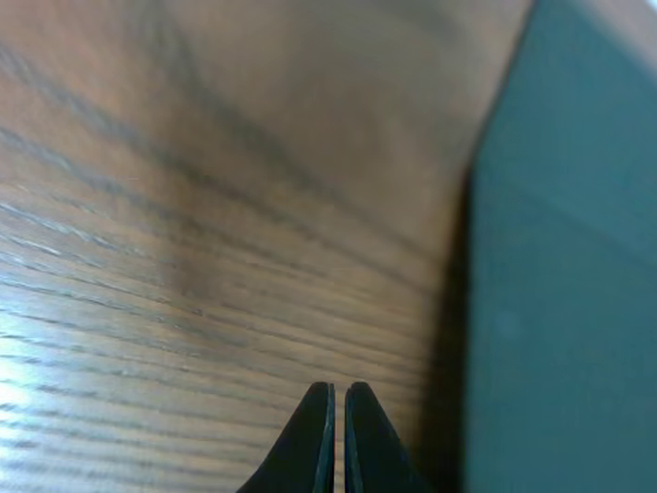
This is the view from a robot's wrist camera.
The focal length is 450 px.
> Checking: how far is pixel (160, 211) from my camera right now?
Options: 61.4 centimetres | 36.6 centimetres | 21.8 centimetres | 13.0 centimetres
13.0 centimetres
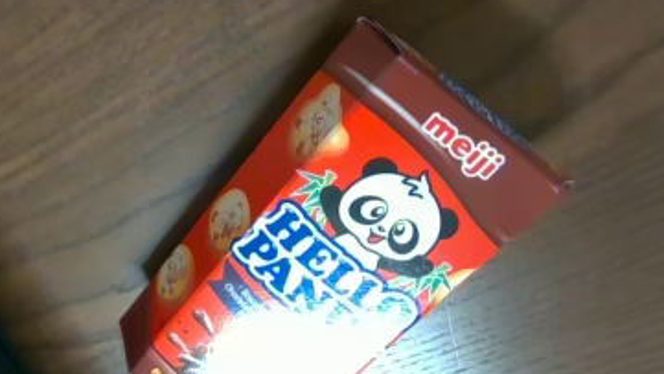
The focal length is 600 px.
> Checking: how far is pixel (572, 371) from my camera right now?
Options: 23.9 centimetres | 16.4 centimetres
23.9 centimetres
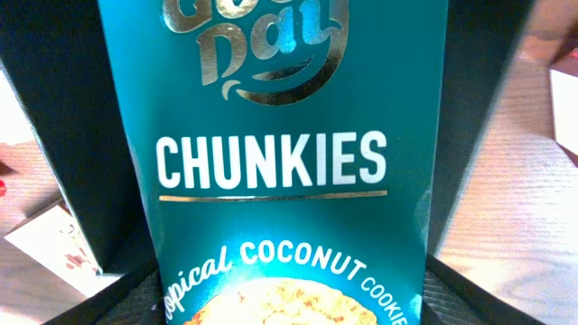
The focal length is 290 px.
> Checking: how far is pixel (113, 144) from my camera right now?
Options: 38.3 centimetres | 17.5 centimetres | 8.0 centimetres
17.5 centimetres
